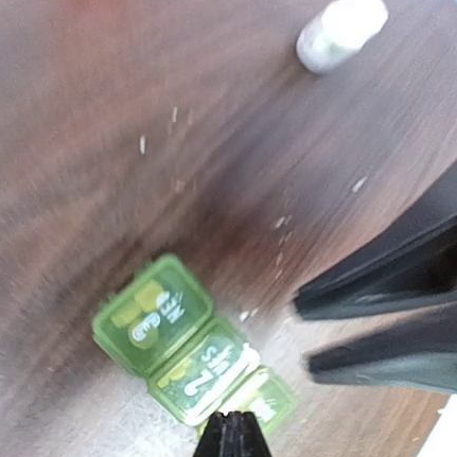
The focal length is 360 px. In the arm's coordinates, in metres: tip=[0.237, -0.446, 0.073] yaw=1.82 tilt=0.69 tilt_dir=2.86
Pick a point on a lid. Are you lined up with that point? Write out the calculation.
Lid: pixel (163, 306)
Going straight down, the gripper lands at: (195, 397)
Error right in the picture: about -0.012 m
Error up in the picture: about 0.035 m
Picture right, in the arm's axes = (cos(yaw), sin(yaw)) = (cos(1.82), sin(1.82)) = (-0.247, 0.969)
Picture up, in the arm's axes = (-sin(yaw), cos(yaw)) = (-0.969, -0.247)
Move = error right * picture right + error up * picture up = -0.012 * (-0.247, 0.969) + 0.035 * (-0.969, -0.247) = (-0.031, -0.020) m
Goal = tip + move = (0.237, -0.446) + (-0.031, -0.020) = (0.206, -0.466) m
Distance to move = sqrt((-0.031)^2 + (-0.020)^2) = 0.037 m
Lined up (within 0.02 m)? 0.037 >= 0.02, so no
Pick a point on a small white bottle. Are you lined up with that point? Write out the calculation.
Small white bottle: pixel (352, 19)
Going straight down, the gripper lands at: (195, 397)
Error right in the picture: about 0.070 m
Error up in the picture: about 0.178 m
Picture right, in the arm's axes = (cos(yaw), sin(yaw)) = (cos(1.82), sin(1.82)) = (-0.247, 0.969)
Picture up, in the arm's axes = (-sin(yaw), cos(yaw)) = (-0.969, -0.247)
Move = error right * picture right + error up * picture up = 0.070 * (-0.247, 0.969) + 0.178 * (-0.969, -0.247) = (-0.190, 0.024) m
Goal = tip + move = (0.237, -0.446) + (-0.190, 0.024) = (0.047, -0.422) m
Distance to move = sqrt((-0.190)^2 + 0.024^2) = 0.192 m
Lined up (within 0.02 m)? 0.192 >= 0.02, so no
